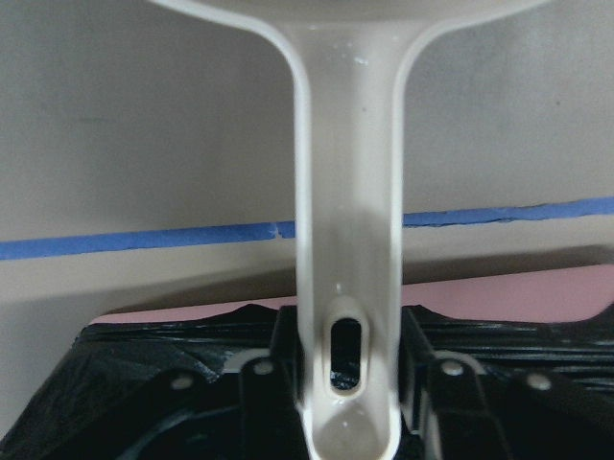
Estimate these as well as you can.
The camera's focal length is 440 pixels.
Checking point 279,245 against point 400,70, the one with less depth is point 400,70.
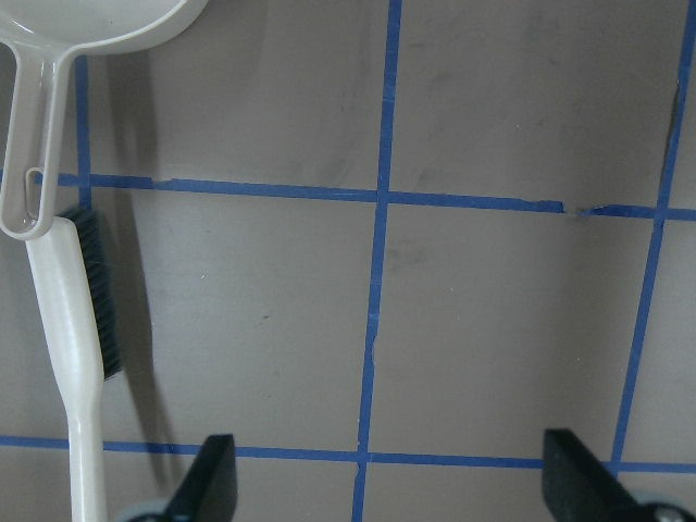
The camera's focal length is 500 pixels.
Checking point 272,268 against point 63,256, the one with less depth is point 63,256.
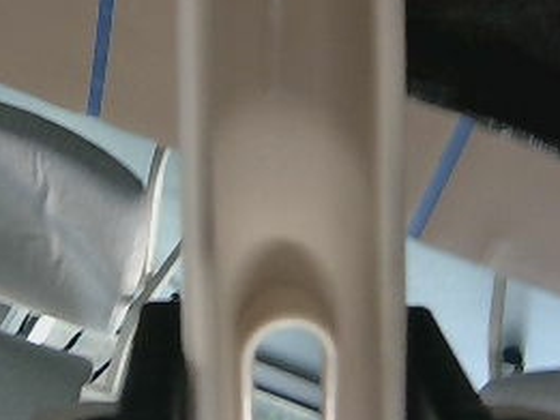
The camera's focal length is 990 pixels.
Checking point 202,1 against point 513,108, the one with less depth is point 202,1.
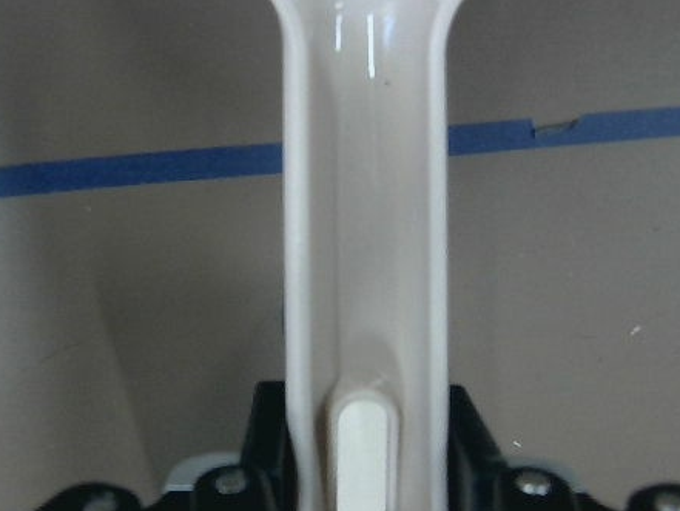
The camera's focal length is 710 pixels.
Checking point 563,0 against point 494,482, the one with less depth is point 494,482.
